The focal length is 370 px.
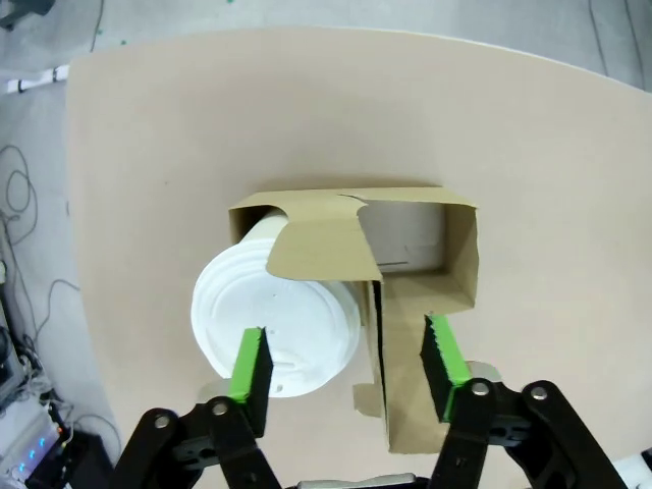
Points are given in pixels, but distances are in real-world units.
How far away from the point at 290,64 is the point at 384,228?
0.582 ft

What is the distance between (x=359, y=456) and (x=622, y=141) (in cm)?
50.2

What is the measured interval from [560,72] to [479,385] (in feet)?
1.20

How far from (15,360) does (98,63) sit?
5.816ft

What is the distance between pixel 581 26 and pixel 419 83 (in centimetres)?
130.9

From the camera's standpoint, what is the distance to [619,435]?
42.5 centimetres

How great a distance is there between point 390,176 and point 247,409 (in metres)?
0.27

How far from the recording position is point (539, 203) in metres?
0.34

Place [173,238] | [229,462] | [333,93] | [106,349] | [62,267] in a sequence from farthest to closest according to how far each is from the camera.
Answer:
[62,267], [106,349], [173,238], [333,93], [229,462]

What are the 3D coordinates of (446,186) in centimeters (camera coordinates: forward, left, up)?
(33.5, -11.5, 6.0)

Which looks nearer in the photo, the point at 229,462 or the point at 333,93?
the point at 229,462

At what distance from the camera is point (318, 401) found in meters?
0.40

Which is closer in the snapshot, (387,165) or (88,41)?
(387,165)

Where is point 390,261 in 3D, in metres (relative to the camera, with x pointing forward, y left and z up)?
(0.352, -0.063, -0.011)

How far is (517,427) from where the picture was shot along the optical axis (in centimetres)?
8.7

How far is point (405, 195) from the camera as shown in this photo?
295 millimetres

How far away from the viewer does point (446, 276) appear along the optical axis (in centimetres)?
34.1

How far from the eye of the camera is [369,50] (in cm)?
30.4

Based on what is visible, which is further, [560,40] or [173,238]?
[560,40]

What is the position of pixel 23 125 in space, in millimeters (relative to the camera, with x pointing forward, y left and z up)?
(1129, 1286, 529)

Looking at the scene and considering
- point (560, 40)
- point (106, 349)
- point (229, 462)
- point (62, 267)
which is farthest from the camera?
point (62, 267)

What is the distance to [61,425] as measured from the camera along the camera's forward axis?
1470mm

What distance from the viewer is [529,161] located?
326 millimetres
